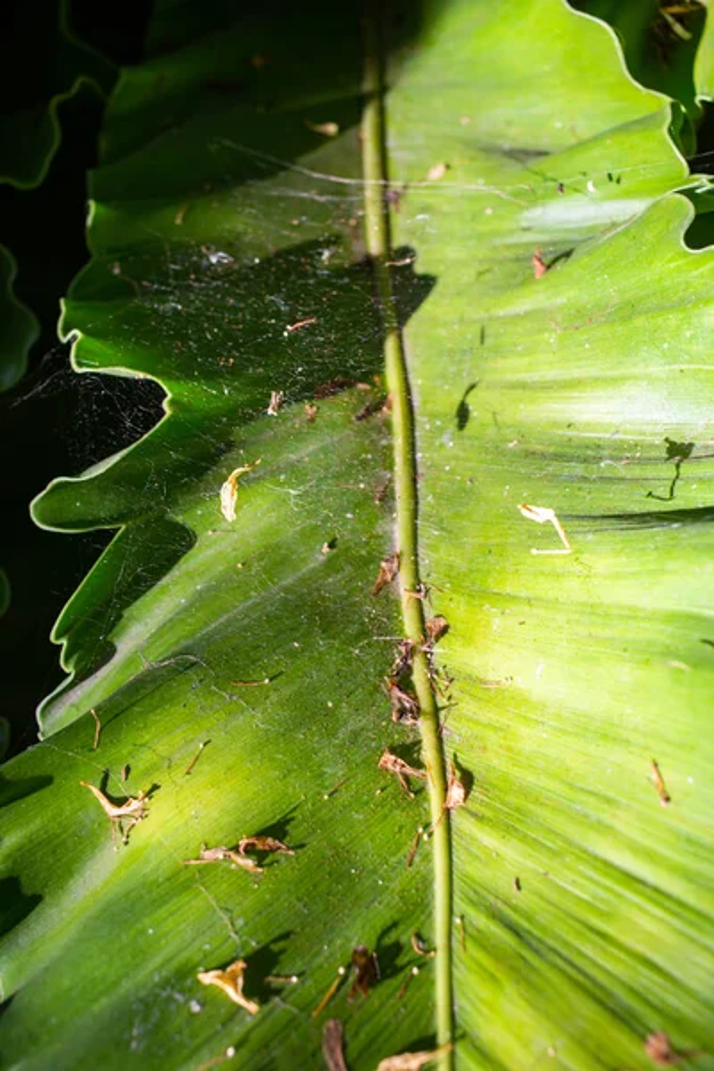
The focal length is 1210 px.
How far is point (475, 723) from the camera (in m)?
0.281
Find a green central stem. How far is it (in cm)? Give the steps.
Pixel: (407, 527)
Endpoints: (372, 9), (452, 1062)
Size in the image = √((452 - 372)² + (1062 - 9)²) = 1056 px
Real size ≈ 27.3 cm
Depth = focal length × real size / size in the image = 1210 × 27.3 / 1056 = 31.3 cm
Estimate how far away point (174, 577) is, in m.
0.303
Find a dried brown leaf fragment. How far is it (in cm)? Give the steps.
Pixel: (224, 857)
Endpoints: (184, 859), (261, 868)
Size in the image = √((261 - 184)² + (868 - 859)²) = 78 px
Real size ≈ 1.7 cm
Depth = focal length × real size / size in the image = 1210 × 1.7 / 78 = 26.4 cm
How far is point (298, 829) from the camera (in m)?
0.273
